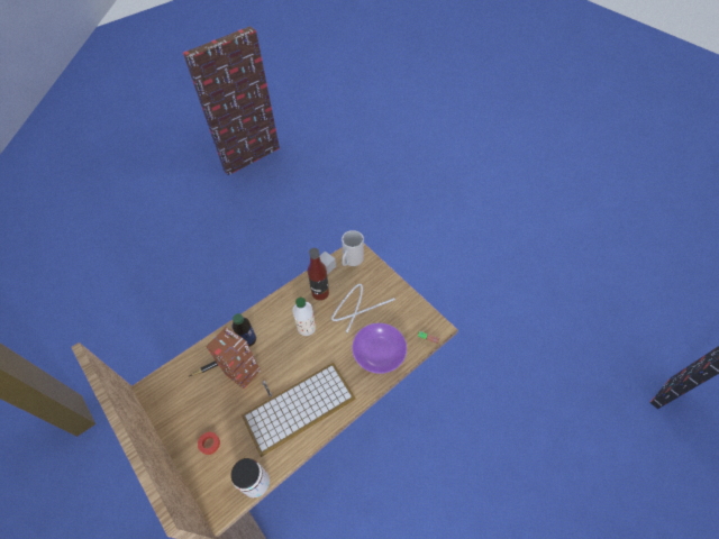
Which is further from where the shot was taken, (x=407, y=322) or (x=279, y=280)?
(x=279, y=280)

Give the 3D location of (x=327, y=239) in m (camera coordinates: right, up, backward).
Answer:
(-0.199, 0.185, -2.782)

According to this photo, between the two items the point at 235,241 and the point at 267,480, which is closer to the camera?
the point at 267,480

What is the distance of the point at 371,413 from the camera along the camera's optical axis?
2.165 meters

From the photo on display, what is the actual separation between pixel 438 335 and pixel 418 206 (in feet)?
5.412

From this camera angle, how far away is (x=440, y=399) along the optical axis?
86.69 inches

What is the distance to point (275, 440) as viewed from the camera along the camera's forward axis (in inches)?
48.03

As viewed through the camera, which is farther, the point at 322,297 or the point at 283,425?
the point at 322,297

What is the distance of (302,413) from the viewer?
1261 millimetres

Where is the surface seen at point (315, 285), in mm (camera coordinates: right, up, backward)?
(-141, -52, -1419)

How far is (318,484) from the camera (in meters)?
1.989

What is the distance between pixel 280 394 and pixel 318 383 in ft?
0.375

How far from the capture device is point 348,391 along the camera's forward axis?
1299 millimetres

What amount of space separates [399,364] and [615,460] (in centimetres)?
139.3

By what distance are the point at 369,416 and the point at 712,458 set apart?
1573mm

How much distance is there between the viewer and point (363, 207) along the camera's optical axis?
2935 millimetres

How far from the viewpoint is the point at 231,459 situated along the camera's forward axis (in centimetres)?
120.9
